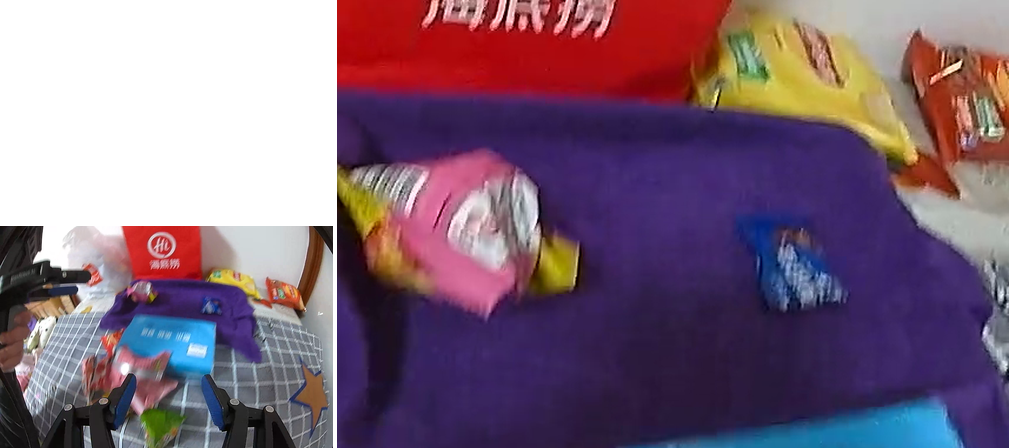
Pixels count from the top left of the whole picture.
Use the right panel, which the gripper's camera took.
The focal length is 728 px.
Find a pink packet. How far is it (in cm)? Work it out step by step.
Position in the image: (455, 224)
Endpoints: (406, 252), (519, 170)
Apparent size = √((519 - 406)² + (252 - 170)²) = 140 px
Actual size ≈ 5.5 cm
Distance = focal length · actual size / apparent size = 728 · 5.5 / 140 = 28.6 cm
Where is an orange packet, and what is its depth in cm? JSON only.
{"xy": [987, 101], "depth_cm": 55.1}
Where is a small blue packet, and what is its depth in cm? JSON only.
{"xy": [793, 267], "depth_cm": 37.6}
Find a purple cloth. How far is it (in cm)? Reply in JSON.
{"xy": [621, 290], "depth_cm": 35.2}
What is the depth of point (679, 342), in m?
0.342
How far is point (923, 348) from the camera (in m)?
0.370
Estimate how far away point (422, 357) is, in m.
0.296
